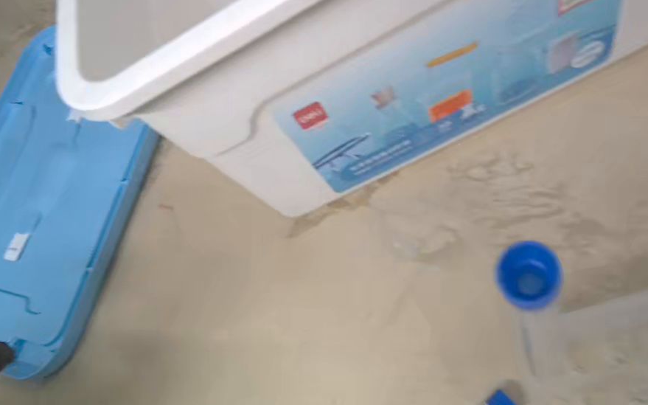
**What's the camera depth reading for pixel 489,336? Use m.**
0.275

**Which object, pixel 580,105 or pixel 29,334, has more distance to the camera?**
pixel 29,334

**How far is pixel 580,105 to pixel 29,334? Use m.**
0.448

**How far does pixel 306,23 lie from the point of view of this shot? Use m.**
0.212

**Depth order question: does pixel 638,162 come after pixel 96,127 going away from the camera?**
No.

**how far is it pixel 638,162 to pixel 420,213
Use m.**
0.127

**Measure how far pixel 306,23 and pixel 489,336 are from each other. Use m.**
0.183

